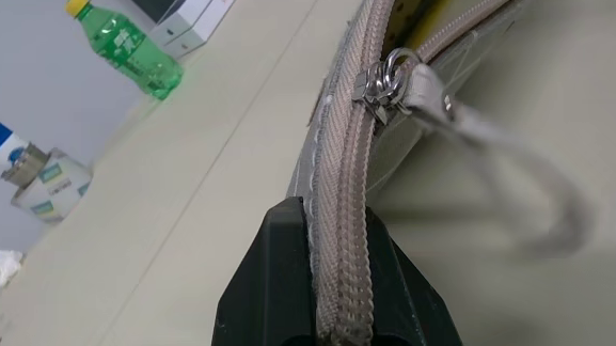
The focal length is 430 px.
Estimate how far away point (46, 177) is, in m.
0.53
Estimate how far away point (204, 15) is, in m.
0.57
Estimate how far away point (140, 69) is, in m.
0.52
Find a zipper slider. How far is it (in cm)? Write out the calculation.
Location: (380, 87)
Opposite edges: (377, 120), (392, 52)
Apparent span = √((392 − 377)² + (120 − 52)²) = 70 px
Physical span ≈ 1.3 cm
Distance from the camera = focal length × physical span / apparent span = 430 × 1.3 / 70 = 8.0 cm
